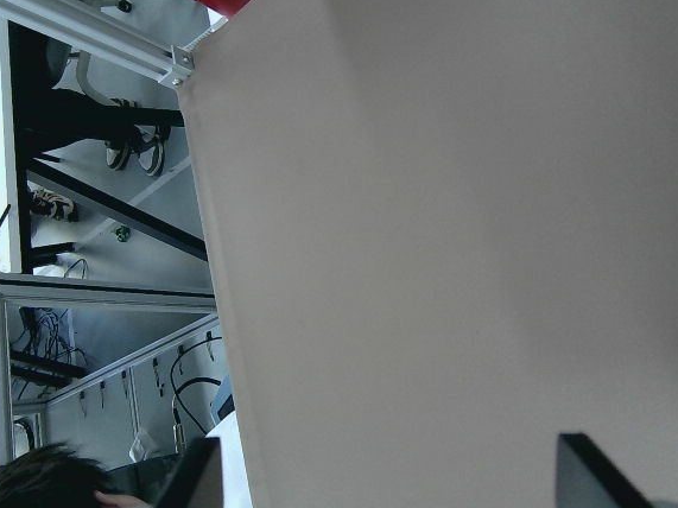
how about pixel (379,348), is it farther than 110 centimetres from the camera
no

Which is nearer to us in this shot, pixel (242,245) or pixel (555,291)?
Going with pixel (555,291).

How far off is pixel (405,241) from pixel (287,419)? I need it in cm.
About 19.3 centimetres apart.

Pixel (556,210) from pixel (555,291), distance? I need it in cm.
They're about 5.7 centimetres apart.

Please report the distance between the lens and pixel (405,241). I need it in cm.
Pixel (405,241) sits about 45.7 centimetres away.

How far back from the lens is pixel (356,87)? I need it in cm.
It's about 50.7 centimetres away.

Does pixel (287,419) or pixel (556,210) sit farther from the camera?
Pixel (287,419) is further away.

Give the 3D distance separating pixel (379,348) and pixel (242,245). I need it in cm.
roughly 19.0 centimetres

